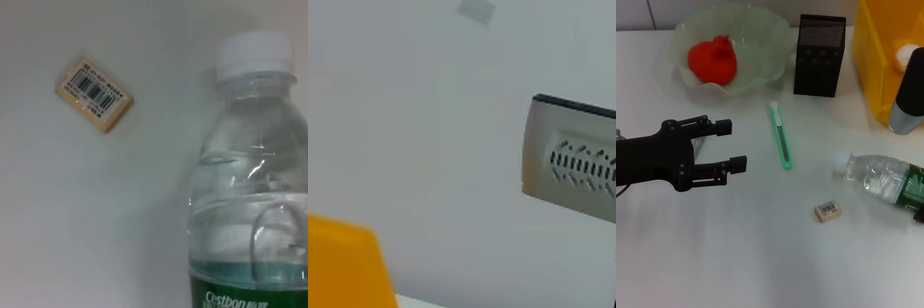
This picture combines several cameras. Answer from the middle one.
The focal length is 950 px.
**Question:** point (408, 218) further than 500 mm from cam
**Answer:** Yes.

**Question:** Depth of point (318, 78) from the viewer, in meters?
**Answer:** About 0.87 m.

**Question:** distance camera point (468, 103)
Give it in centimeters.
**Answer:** About 85 cm.

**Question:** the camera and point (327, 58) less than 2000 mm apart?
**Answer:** Yes.

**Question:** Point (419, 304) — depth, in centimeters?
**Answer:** About 83 cm.

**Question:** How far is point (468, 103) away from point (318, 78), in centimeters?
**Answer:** About 14 cm.

